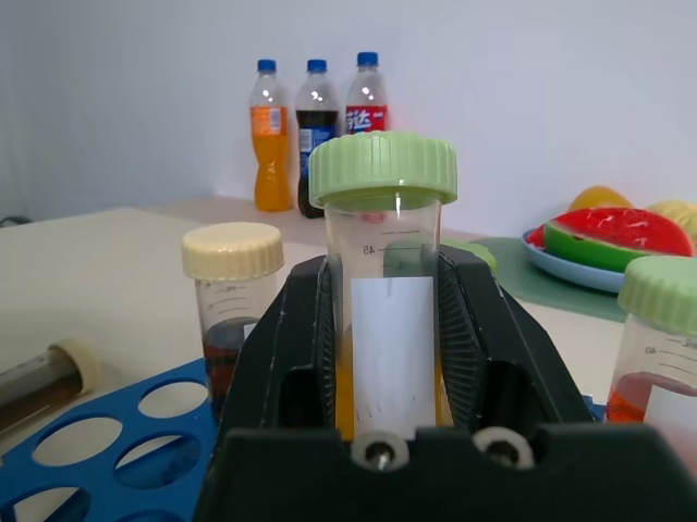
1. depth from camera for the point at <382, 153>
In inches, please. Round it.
3 in
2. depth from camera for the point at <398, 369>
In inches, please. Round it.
3 in
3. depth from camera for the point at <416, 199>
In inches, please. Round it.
3 in
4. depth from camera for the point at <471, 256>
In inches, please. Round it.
4 in
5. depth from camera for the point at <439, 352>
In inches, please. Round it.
4 in
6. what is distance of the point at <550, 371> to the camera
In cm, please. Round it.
6 cm
